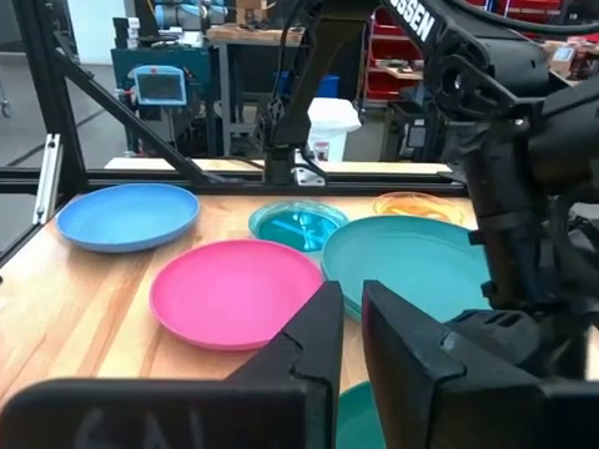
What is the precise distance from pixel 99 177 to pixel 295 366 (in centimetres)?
77.9

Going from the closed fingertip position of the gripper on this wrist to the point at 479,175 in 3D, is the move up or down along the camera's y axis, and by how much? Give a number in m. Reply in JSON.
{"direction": "up", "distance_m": 0.055}

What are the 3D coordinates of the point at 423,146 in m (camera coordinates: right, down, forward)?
(0.879, -0.552, 2.855)

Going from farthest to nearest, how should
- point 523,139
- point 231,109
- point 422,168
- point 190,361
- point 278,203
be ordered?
point 231,109 → point 422,168 → point 278,203 → point 190,361 → point 523,139

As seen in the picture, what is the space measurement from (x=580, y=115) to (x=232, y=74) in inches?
104.08

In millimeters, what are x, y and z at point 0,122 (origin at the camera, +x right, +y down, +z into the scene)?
(-2598, -884, 3574)

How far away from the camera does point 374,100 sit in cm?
371.1

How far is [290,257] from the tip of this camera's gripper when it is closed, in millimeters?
407

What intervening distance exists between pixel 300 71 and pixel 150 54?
7.247 ft

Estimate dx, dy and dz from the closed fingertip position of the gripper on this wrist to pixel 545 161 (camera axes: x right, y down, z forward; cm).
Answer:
(13.9, -5.8, 13.8)

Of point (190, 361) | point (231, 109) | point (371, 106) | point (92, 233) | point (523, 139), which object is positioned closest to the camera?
point (523, 139)

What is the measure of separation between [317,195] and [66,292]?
41.8cm

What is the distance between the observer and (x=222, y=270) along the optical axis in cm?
50.6

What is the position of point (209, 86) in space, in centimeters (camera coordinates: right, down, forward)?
(-57.4, -87.6, 259.8)

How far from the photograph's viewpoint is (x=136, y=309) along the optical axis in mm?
456

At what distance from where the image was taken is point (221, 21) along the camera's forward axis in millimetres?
2673

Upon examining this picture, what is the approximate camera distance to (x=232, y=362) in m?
0.396

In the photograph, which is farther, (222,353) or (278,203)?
(278,203)

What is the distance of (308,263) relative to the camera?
0.496m

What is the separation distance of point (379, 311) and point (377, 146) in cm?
337.3

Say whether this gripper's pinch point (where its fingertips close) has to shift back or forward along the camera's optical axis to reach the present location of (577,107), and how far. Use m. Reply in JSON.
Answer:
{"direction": "forward", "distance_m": 0.122}

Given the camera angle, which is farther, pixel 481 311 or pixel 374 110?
pixel 374 110

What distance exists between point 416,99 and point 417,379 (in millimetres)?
3447

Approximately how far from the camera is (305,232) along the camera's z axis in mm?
618

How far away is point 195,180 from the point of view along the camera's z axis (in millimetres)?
723

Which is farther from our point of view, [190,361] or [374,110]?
[374,110]

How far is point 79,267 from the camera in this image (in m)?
0.521
